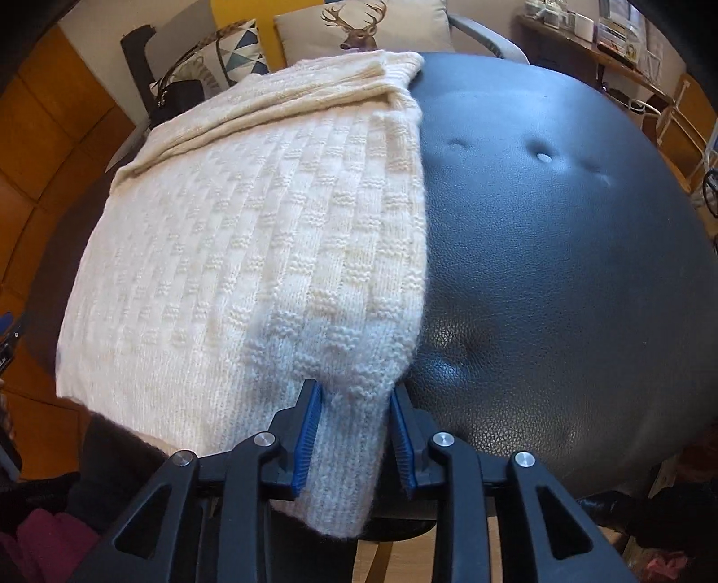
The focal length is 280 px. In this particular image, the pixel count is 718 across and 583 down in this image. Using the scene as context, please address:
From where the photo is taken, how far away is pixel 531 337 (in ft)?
0.41

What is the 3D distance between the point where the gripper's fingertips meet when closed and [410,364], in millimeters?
29

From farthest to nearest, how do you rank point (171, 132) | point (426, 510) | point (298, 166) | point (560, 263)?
point (171, 132), point (298, 166), point (560, 263), point (426, 510)

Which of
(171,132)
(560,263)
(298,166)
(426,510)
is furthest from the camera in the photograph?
(171,132)

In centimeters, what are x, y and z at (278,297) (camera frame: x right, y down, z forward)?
(-4.1, -0.8, 14.7)

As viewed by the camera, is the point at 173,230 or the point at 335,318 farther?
the point at 173,230

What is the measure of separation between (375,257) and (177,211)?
0.20 metres

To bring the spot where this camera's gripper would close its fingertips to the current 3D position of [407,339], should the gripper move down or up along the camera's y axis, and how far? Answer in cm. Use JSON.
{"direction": "up", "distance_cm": 2.3}

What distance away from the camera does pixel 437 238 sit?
0.512 ft

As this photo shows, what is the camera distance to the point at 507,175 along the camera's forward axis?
165 mm

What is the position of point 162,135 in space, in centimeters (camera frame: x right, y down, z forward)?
(-29.7, -27.4, 28.3)

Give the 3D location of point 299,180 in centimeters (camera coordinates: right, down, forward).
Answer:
(-3.9, -9.5, 18.2)

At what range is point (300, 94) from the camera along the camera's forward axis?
22.2 centimetres

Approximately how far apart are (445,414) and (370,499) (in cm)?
5.5

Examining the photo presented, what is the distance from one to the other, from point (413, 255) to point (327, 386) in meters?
0.08

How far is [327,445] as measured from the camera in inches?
4.54

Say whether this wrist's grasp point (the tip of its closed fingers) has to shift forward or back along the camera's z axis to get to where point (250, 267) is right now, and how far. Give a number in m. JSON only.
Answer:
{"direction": "forward", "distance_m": 0.031}

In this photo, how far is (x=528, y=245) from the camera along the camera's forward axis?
142mm

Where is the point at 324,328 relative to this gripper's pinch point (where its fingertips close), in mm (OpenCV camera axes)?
(-16, -28, 6)

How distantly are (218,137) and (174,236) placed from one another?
156 millimetres

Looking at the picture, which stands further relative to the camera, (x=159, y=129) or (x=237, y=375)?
(x=159, y=129)

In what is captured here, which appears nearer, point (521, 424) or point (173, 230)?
point (521, 424)

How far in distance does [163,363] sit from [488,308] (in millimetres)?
201

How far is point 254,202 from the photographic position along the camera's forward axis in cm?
18.4

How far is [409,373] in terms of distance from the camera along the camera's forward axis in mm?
131

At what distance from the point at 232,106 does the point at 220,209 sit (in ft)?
0.61

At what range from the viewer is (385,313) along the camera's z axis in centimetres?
13.2
